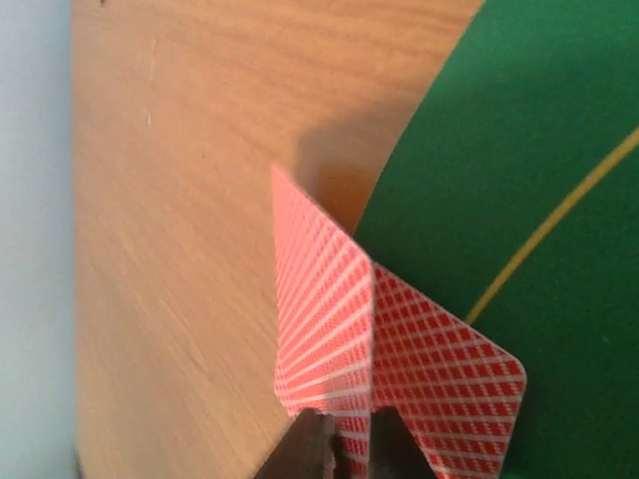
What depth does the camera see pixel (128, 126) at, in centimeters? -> 29.5 cm
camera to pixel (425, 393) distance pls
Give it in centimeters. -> 9.9 cm
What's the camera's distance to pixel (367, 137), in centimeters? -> 11.8 cm
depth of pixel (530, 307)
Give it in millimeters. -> 83 mm
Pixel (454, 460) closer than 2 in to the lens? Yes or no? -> no
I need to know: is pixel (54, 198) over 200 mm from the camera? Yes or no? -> yes
